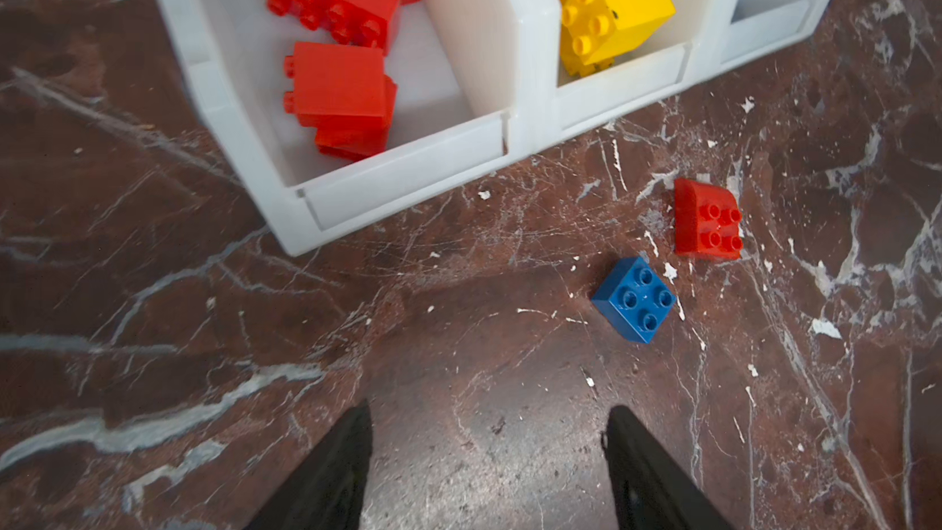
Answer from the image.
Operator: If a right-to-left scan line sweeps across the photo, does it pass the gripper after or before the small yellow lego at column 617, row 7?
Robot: after
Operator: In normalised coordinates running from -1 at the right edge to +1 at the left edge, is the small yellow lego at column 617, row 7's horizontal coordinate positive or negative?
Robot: negative
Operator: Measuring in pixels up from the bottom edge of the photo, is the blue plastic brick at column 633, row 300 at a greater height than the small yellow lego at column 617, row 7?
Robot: no
